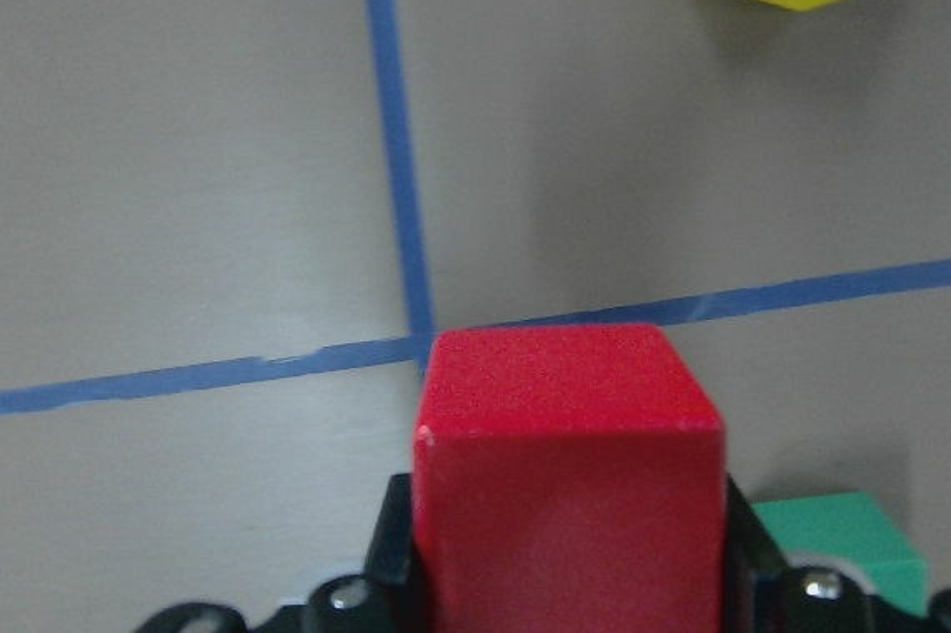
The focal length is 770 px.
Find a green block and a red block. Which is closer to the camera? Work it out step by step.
Green block: pixel (843, 525), depth ≈ 27.6 cm
Red block: pixel (568, 483), depth ≈ 12.3 cm
Comparison: 12.3 < 27.6
Closer to the camera: red block
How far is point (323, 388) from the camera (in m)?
0.297
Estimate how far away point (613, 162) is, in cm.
28.2
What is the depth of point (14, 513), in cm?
30.8
